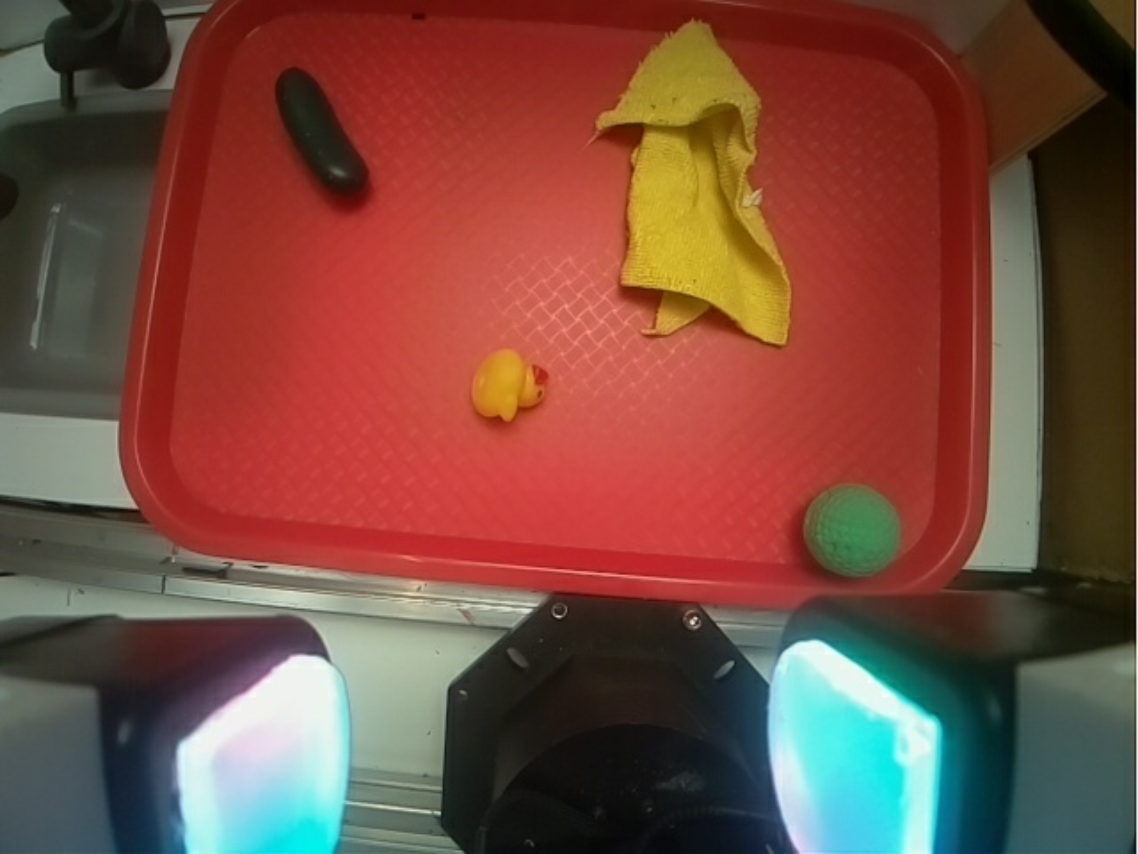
Looking at the green ball, how wide is it? Answer in mm. Just the number. 42
Could you tell me the width of the pickle? Answer in mm. Just the number. 24
Work out how far the tray @ (358, 483) is from the small yellow duck toy @ (505, 386). Answer in mm. Just the number. 86
How far is the green ball from me, looking through this camera? Answer in mm. Just the number. 254
